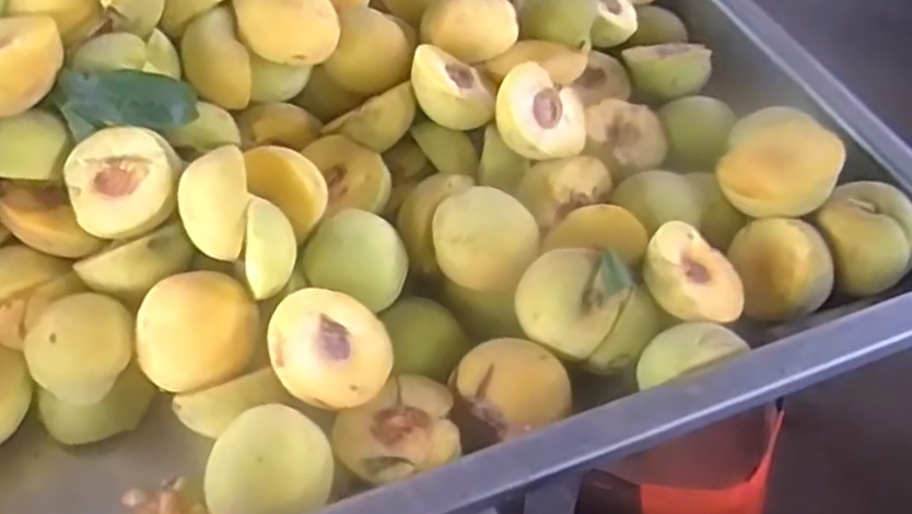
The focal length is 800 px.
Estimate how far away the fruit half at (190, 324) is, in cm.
41.1
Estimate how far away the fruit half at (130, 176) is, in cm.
42.3
